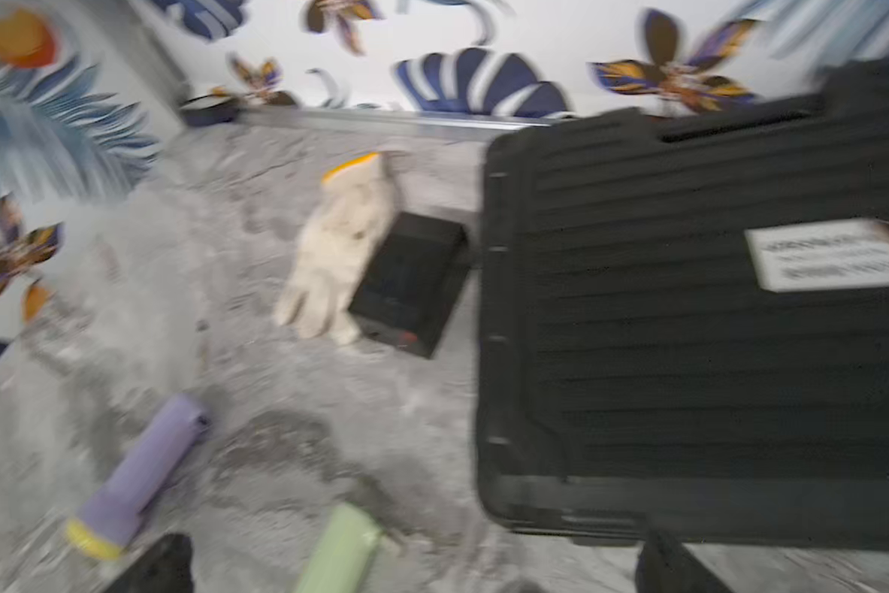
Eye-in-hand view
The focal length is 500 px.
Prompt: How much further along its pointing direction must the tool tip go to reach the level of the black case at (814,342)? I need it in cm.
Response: It's 15.5 centimeters.

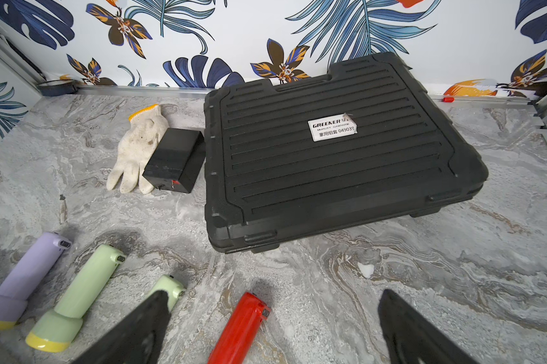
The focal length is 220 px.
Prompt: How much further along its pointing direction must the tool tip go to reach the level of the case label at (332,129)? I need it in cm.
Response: It's 25.6 centimeters.

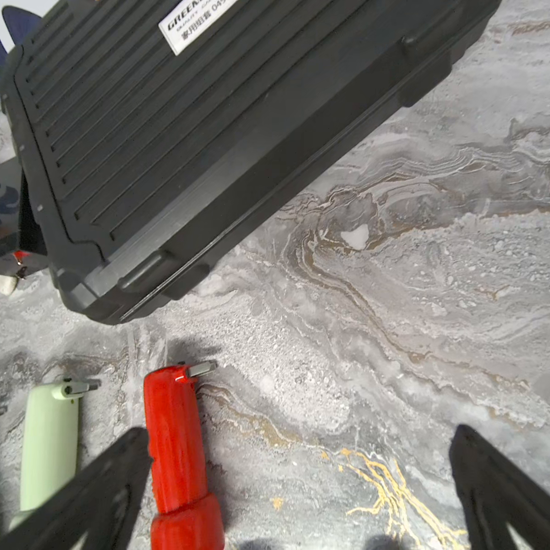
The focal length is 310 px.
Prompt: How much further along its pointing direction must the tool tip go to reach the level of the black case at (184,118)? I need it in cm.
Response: It's 16.9 centimeters.

